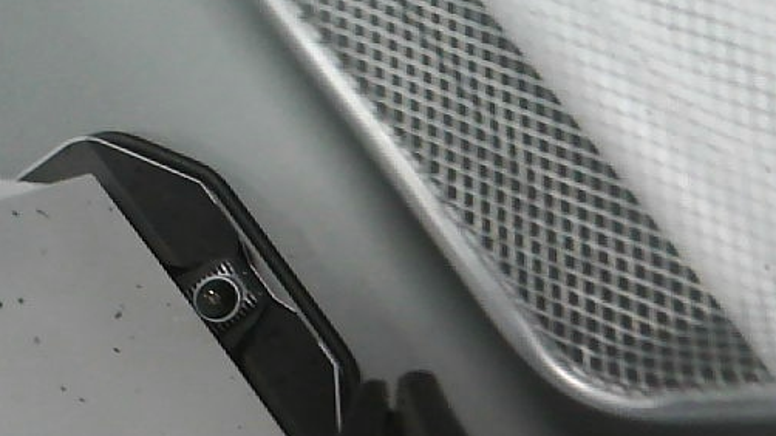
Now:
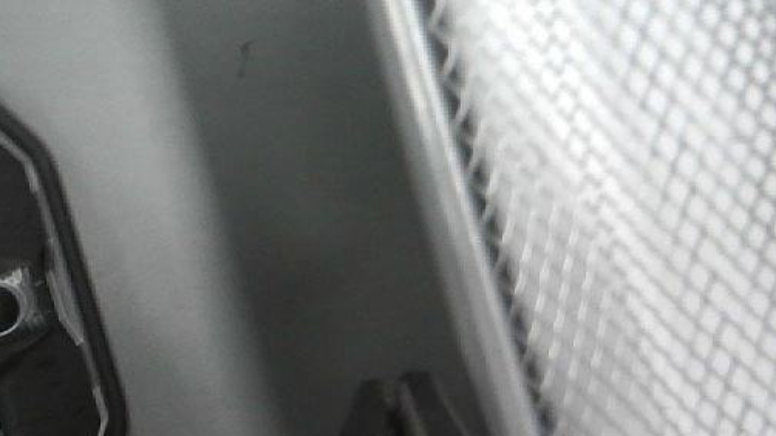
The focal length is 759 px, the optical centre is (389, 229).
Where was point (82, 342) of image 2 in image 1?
[296, 309]
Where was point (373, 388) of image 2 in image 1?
on the gripper
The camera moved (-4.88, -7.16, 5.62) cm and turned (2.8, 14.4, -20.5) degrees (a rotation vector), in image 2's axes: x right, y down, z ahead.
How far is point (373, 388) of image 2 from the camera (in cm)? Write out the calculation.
Same point in image 1: it moves with the camera, so can't triangulate
Estimated depth: about 10.8 cm
